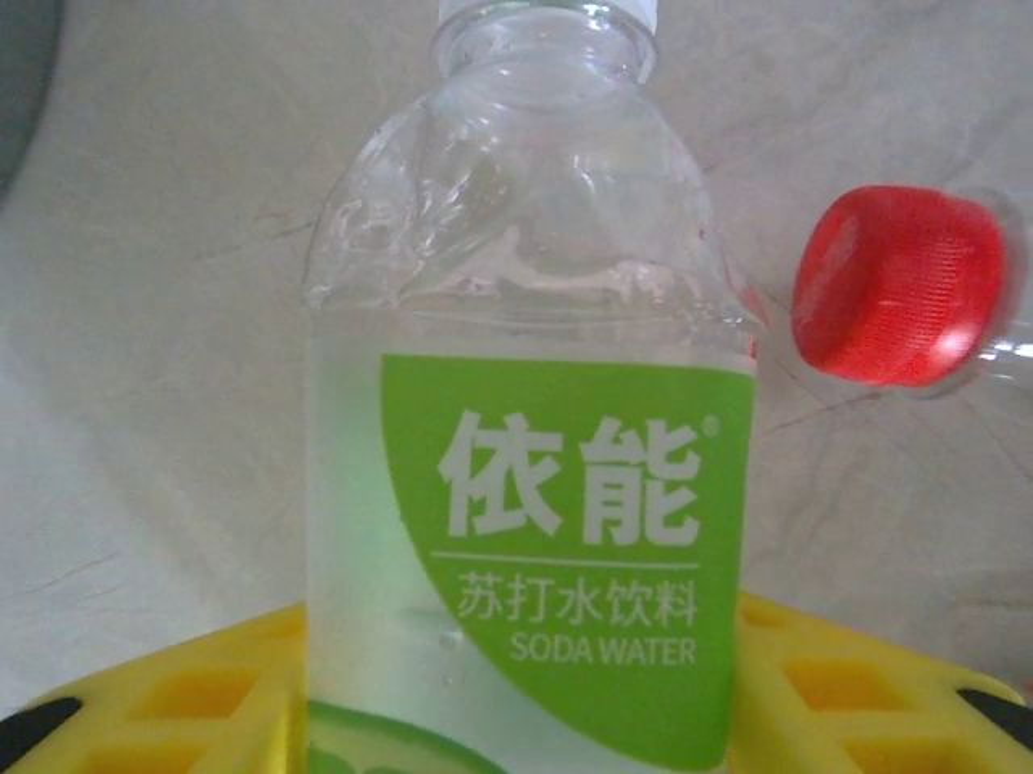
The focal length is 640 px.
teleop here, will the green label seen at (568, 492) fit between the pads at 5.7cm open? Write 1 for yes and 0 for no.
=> 1
